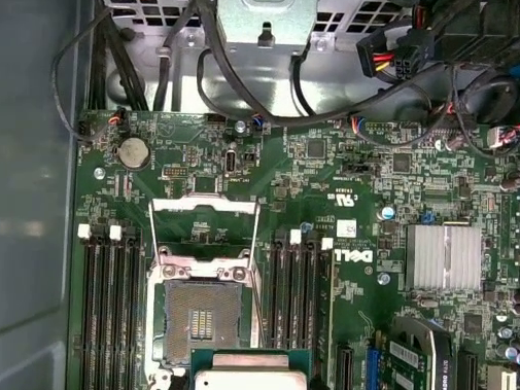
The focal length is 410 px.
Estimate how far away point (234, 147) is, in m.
0.268
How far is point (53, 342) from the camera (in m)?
0.257
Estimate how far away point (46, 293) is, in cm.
24.4
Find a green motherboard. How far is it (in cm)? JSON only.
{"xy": [287, 222], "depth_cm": 27.5}
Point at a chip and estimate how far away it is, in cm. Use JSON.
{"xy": [473, 325], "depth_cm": 27.0}
